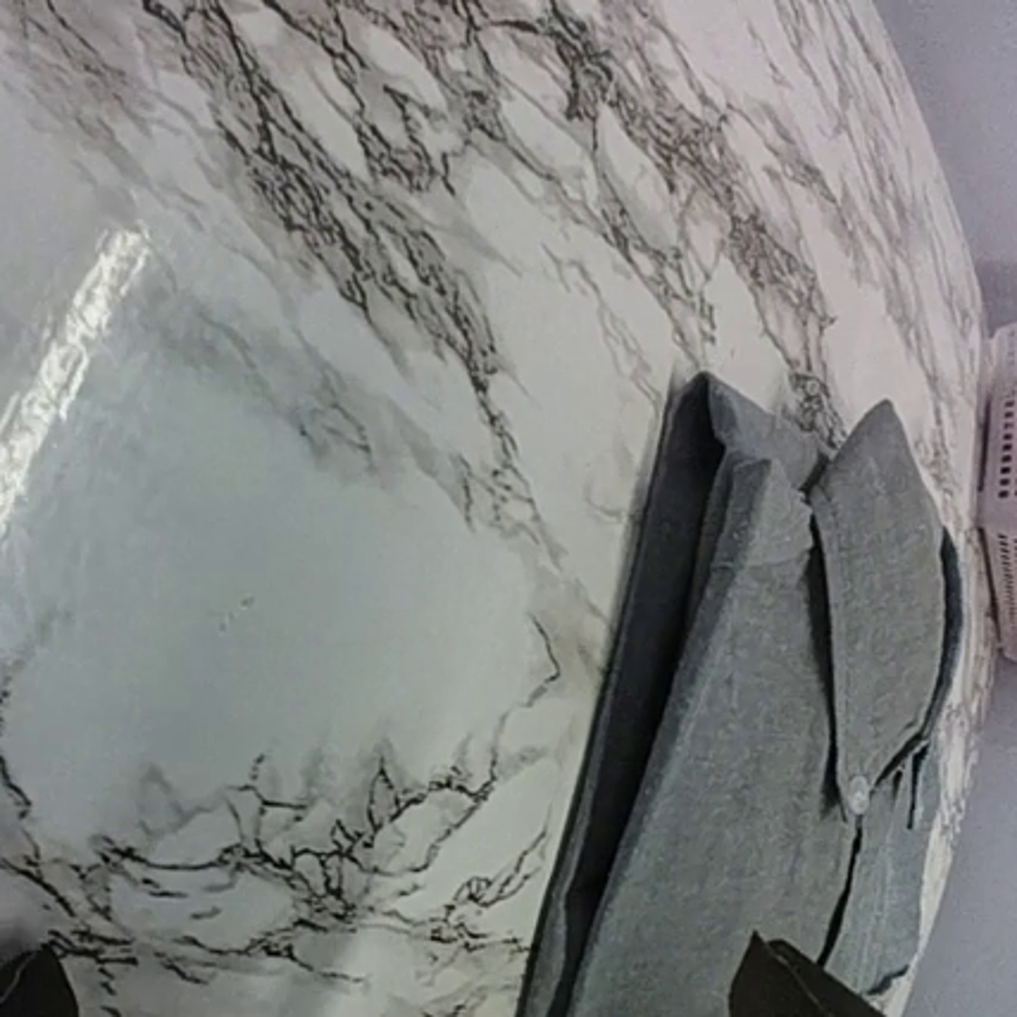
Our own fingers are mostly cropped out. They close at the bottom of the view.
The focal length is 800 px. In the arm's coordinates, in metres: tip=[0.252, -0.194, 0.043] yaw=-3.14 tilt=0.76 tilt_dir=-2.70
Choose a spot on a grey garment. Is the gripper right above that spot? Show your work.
Grey garment: pixel (806, 660)
Spot straight below the gripper: (254, 899)
Error right in the picture: about 0.165 m
Error up in the picture: about 0.016 m
Picture right, in the arm's axes = (cos(yaw), sin(yaw)) = (cos(-3.14), sin(-3.14)) = (-1.000, -0.002)
Picture up, in the arm's axes = (-sin(yaw), cos(yaw)) = (0.002, -1.000)
Move = error right * picture right + error up * picture up = 0.165 * (-1.000, -0.002) + 0.016 * (0.002, -1.000) = (-0.165, -0.016) m
New position = tip + move = (0.252, -0.194) + (-0.165, -0.016) = (0.087, -0.210) m
Distance to move = sqrt((-0.165)^2 + (-0.016)^2) = 0.166 m
Lined up (within 0.02 m)? 0.166 >= 0.02, so no
